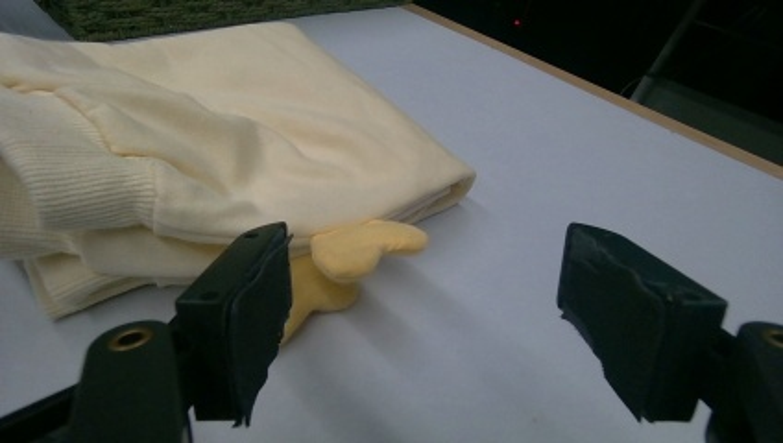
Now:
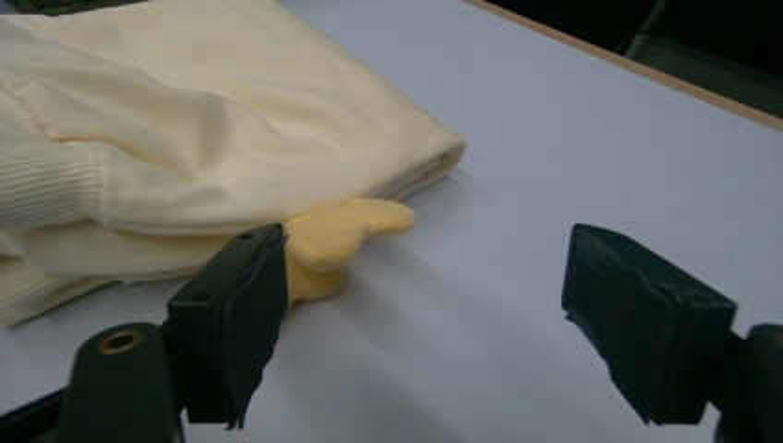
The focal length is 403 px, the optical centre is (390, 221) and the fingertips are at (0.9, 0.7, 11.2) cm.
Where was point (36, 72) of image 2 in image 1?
[104, 96]
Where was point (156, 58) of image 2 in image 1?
[197, 84]
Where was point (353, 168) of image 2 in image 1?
[372, 192]
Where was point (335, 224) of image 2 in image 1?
[355, 241]
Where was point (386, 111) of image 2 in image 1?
[404, 142]
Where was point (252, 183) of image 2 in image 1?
[281, 201]
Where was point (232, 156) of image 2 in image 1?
[264, 176]
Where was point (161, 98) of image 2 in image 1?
[206, 122]
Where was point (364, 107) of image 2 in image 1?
[384, 137]
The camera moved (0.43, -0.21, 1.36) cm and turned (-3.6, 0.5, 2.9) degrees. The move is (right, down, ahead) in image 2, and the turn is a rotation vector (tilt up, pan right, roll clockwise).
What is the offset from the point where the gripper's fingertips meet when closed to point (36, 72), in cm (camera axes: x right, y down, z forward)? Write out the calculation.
Same point in image 1: (104, 96)
Lens distortion: small
Corrected for the turn = (104, 96) rotated by (3.6, -0.5, -2.9) degrees = (86, 82)
Shift in x = 86 − 36 = 50 px
Pixels from centre = 86 − 390 = -304 px
Depth = (focal length × move right − pixels from centre × move ahead) ÷ shift = (403 × 0.43 − (-304) × 1.36) ÷ 50 = (173.29 − (-413.44)) ÷ 50 = 586.73 ÷ 50 = 11.7 cm
Right of the camera = (x − centre x) × depth ÷ focal length = (36 − 390) × 11.7 ÷ 403 = -10.3 cm
Down from the camera = (y − centre y) × depth ÷ focal length = (72 − 221) × 11.7 ÷ 403 = -4.3 cm
From the fingertips = (right, down, depth) − fingertips = (-10.3, -4.3, 11.7) − (0.9, 0.7, 11.2) = (-11.2, -5.0, 0.5) cm
Between the fingers? no
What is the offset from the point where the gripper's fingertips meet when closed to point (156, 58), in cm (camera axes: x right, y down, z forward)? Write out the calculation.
Same point in image 1: (197, 84)
Lens distortion: small
Corrected for the turn = (197, 84) rotated by (3.6, -0.5, -2.9) degrees = (181, 65)
Shift in x = 181 − 156 = 25 px
Pixels from centre = 181 − 390 = -209 px
Depth = (focal length × move right − pixels from centre × move ahead) ÷ shift = (403 × 0.43 − (-209) × 1.36) ÷ 25 = (173.29 − (-284.24)) ÷ 25 = 457.53 ÷ 25 = 18.3 cm
Right of the camera ≈ -10.8 cm
Down from the camera ≈ -7.5 cm
From the fingertips = (right, down, depth) − fingertips = (-10.8, -7.5, 18.3) − (0.9, 0.7, 11.2) = (-11.7, -8.2, 7.1) cm
Between the fingers? no
